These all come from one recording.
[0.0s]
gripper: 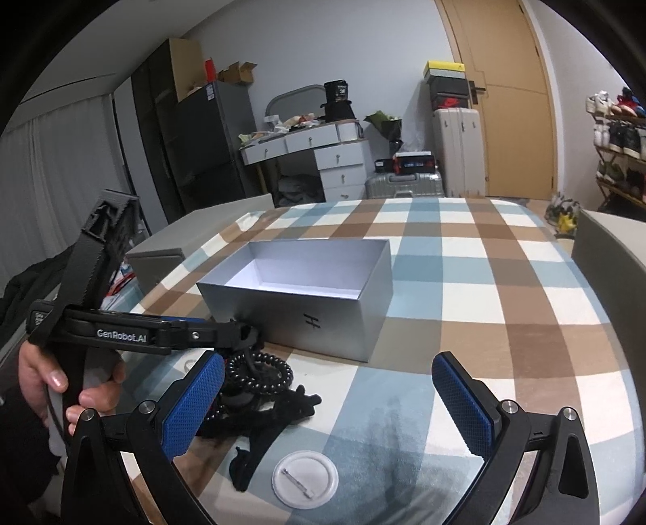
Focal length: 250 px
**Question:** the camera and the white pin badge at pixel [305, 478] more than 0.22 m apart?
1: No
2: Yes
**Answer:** 1: No

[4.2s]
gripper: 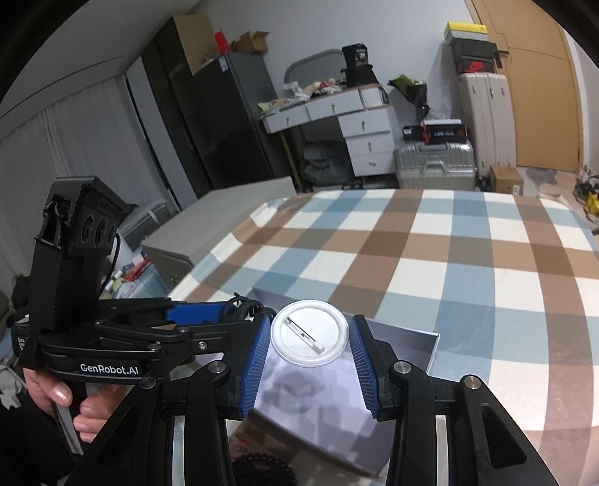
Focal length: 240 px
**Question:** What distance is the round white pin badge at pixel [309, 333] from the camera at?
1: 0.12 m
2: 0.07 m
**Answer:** 1: 0.12 m

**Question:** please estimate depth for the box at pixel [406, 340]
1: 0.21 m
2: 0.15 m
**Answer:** 2: 0.15 m

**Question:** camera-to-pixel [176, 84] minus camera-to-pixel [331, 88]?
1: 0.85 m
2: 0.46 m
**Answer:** 2: 0.46 m

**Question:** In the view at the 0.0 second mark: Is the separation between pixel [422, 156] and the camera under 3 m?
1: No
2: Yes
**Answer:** 2: Yes

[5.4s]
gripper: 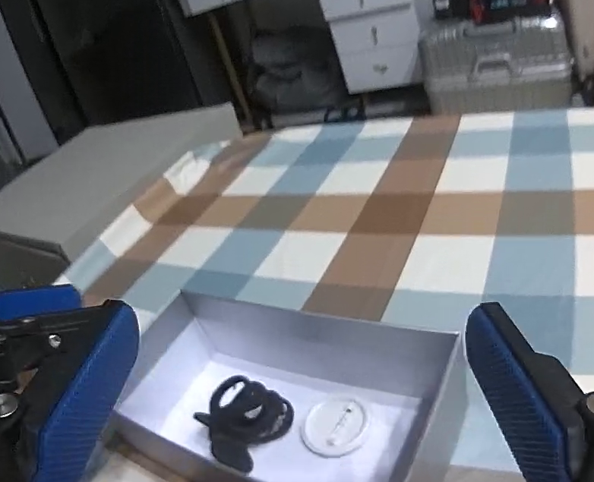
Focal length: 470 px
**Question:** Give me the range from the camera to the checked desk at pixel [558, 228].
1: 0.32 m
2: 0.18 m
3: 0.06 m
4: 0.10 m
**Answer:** 1: 0.32 m

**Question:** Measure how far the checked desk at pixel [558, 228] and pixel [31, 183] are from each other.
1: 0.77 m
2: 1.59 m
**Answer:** 1: 0.77 m

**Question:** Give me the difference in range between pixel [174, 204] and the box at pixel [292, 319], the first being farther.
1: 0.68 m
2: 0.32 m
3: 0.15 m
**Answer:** 2: 0.32 m

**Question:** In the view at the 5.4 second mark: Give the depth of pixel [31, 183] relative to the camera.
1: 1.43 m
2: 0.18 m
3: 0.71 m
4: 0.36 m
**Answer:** 3: 0.71 m

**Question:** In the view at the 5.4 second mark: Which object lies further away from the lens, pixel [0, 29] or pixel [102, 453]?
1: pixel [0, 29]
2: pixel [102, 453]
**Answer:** 1: pixel [0, 29]

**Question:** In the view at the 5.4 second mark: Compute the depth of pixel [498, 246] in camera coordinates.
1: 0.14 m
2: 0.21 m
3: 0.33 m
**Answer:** 3: 0.33 m

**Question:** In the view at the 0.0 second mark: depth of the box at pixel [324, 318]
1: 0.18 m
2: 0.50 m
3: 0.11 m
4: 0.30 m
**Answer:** 1: 0.18 m

